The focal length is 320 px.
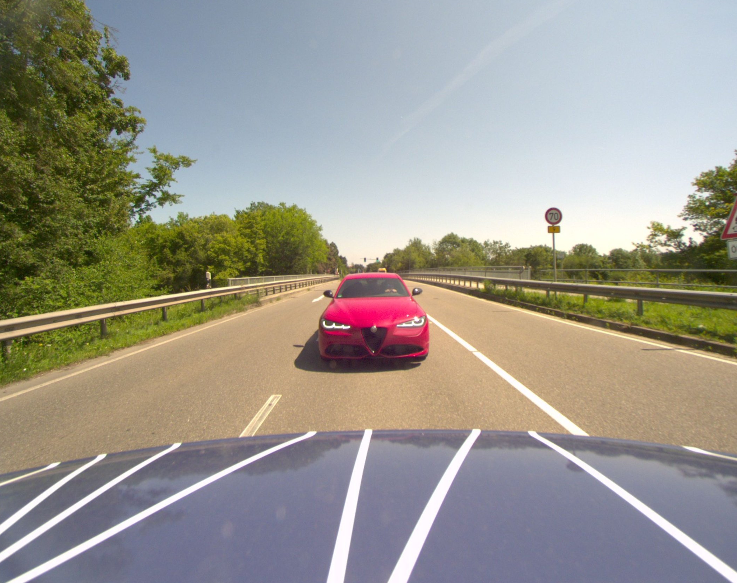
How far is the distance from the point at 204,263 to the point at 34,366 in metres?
47.5

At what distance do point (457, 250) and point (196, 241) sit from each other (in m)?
45.3

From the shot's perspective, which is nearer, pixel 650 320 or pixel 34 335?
pixel 34 335

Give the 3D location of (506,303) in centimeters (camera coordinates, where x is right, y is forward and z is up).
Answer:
(561, 1302, -47)

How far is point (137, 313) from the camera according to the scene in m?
7.60

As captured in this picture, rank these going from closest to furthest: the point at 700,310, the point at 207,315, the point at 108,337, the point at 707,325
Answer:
the point at 700,310, the point at 707,325, the point at 108,337, the point at 207,315

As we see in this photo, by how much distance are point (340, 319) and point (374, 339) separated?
636mm

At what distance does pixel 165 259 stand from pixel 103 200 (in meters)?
42.4

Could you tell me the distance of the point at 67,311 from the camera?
8474 millimetres

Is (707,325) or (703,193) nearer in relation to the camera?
(707,325)

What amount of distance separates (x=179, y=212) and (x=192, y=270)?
33.6m

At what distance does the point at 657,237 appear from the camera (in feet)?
73.2

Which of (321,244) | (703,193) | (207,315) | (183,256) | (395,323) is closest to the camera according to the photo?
(395,323)

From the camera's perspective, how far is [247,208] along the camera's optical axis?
70.5m

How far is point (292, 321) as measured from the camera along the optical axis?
1076 cm

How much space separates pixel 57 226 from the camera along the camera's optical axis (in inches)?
327

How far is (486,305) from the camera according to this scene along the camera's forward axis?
13.4 m

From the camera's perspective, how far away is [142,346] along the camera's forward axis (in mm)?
7327

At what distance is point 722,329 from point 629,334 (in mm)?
1560

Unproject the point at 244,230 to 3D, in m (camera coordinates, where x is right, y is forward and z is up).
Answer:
(-19.69, 50.17, 9.77)

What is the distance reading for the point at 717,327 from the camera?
6502 mm

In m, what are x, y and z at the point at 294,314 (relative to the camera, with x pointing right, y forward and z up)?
(-2.87, 12.47, -0.84)
